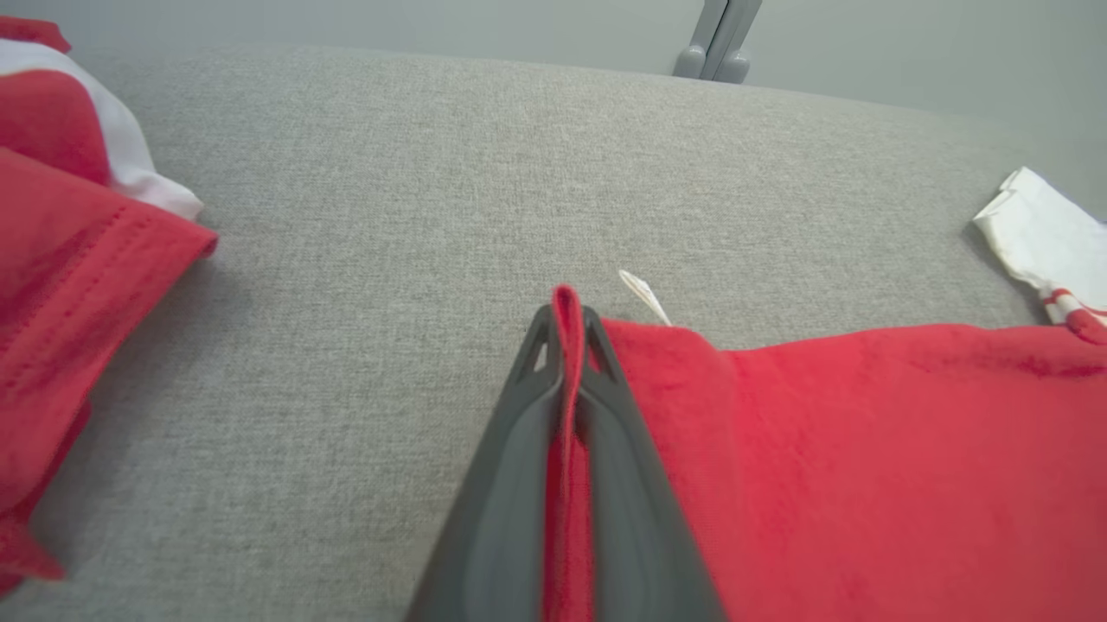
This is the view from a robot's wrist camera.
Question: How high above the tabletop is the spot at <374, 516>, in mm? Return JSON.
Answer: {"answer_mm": 0}

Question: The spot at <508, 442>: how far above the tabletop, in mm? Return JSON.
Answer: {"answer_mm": 56}

